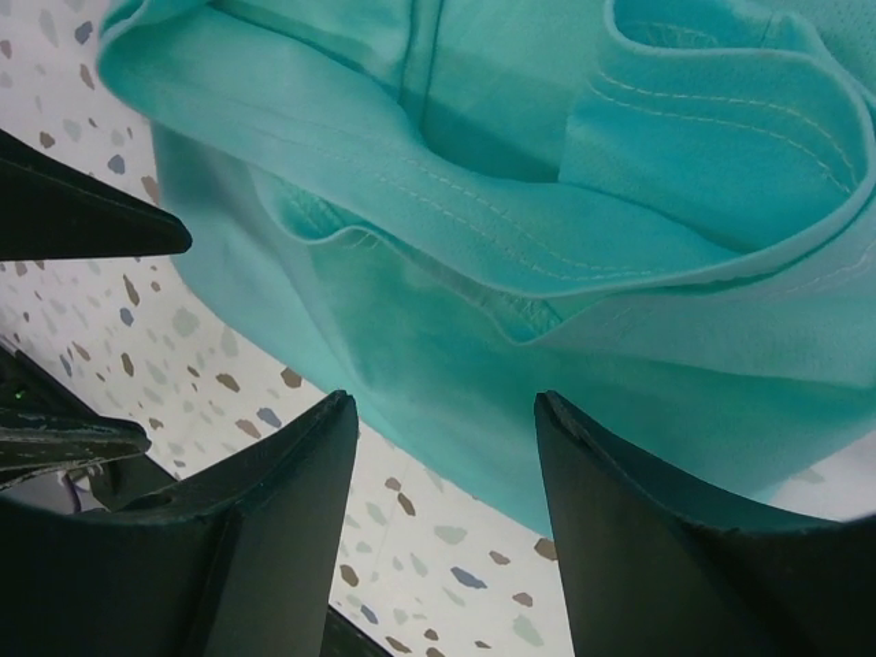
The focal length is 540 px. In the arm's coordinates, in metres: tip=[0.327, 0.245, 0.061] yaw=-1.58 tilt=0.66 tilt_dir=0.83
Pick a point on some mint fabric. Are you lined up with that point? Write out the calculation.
Mint fabric: pixel (463, 208)
Where the gripper would land if lowered straight down: (469, 377)
Offset right in the picture ≈ 0.008 m
Offset up in the picture ≈ 0.055 m
Picture right, in the arm's axes = (cos(yaw), sin(yaw)) = (cos(-1.58), sin(-1.58)) = (-0.009, -1.000)
Picture up, in the arm's axes = (-sin(yaw), cos(yaw)) = (1.000, -0.009)
Move = offset right · picture right + offset up · picture up = 0.008 · (-0.009, -1.000) + 0.055 · (1.000, -0.009) = (0.055, -0.008) m
New position = tip + move = (0.327, 0.245) + (0.055, -0.008) = (0.382, 0.237) m
Length of the move = √(0.055² + (-0.008)²) = 0.056 m
Lined up (within 0.02 m)? 0.056 ≥ 0.02, so no
